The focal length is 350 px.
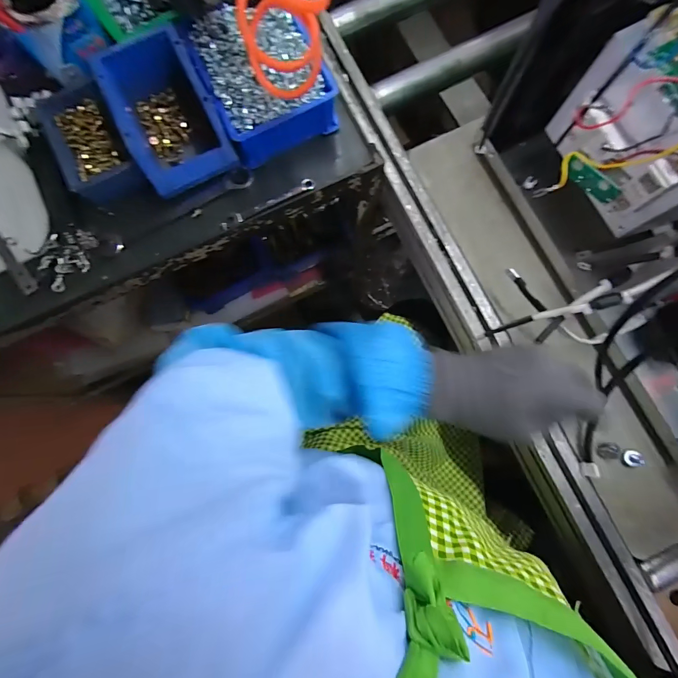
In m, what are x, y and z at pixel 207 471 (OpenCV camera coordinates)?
(-0.062, 0.062, 0.163)

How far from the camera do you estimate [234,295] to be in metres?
0.90

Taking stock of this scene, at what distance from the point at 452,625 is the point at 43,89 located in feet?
2.44

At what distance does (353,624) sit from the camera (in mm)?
130

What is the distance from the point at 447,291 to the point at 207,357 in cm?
33.8

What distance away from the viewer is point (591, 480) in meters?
0.42

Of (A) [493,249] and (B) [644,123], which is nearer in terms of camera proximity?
(B) [644,123]

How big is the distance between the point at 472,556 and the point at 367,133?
1.710 feet

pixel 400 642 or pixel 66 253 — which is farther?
pixel 66 253

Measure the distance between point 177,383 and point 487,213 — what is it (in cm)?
45.8

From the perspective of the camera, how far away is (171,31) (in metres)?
0.43

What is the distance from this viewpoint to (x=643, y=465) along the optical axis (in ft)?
1.38

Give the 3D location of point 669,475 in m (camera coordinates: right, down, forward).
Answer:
(0.401, 0.166, 0.422)

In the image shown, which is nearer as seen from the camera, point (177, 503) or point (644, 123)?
point (177, 503)

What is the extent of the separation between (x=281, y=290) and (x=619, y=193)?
0.67 m

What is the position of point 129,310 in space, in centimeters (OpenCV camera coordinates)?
(-48.5, -6.5, 80.4)

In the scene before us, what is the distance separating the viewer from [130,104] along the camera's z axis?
463 millimetres

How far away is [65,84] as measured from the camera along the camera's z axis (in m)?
0.48

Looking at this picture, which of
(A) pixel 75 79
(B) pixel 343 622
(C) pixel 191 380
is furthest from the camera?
(A) pixel 75 79

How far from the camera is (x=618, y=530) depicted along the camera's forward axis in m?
0.42

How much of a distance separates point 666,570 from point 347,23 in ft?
2.90

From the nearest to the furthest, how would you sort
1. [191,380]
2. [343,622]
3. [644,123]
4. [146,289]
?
1. [343,622]
2. [191,380]
3. [644,123]
4. [146,289]

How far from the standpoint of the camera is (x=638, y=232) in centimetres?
38.7
